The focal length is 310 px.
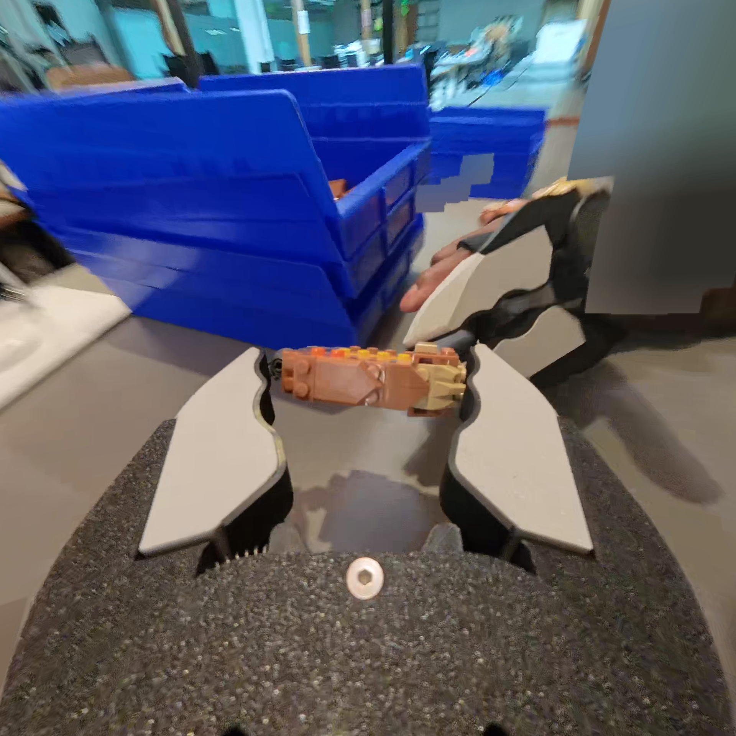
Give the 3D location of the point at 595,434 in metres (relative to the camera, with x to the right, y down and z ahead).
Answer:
(0.153, 0.045, 0.207)

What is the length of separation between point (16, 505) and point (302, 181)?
0.270 metres

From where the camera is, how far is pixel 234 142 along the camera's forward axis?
153 millimetres

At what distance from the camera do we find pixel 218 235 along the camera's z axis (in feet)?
0.672

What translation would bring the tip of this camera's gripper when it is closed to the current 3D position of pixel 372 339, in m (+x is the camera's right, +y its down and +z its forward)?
(0.005, -0.018, 0.147)

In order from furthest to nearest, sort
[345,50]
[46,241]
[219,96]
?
[345,50], [46,241], [219,96]

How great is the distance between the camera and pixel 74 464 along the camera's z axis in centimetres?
21.8

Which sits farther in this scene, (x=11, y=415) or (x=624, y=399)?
(x=11, y=415)

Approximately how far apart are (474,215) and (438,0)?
7127mm

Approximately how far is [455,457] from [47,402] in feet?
1.132

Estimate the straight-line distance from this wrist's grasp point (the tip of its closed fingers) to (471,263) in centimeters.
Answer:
6.3

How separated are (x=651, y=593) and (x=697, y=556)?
0.168m

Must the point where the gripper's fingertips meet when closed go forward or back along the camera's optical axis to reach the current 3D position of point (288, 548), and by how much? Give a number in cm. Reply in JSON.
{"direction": "back", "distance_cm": 8.7}

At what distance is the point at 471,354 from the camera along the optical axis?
0.383ft

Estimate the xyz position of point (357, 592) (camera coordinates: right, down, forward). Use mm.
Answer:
(-2, 37, 51)

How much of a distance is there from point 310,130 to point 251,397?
0.343 metres

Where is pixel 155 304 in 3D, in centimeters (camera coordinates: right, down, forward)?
(-21.0, -6.3, 30.5)

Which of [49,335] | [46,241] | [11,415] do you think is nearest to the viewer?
[11,415]

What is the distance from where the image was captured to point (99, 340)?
315mm

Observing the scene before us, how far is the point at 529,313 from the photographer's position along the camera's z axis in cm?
16.3

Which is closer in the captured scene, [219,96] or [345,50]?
[219,96]

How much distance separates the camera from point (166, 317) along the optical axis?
1.038ft

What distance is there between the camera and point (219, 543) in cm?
6.1

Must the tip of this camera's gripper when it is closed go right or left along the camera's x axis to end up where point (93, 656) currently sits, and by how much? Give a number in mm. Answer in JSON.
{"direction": "left", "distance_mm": 39}

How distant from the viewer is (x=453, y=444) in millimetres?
79

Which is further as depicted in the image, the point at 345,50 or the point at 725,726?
the point at 345,50

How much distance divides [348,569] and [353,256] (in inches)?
6.77
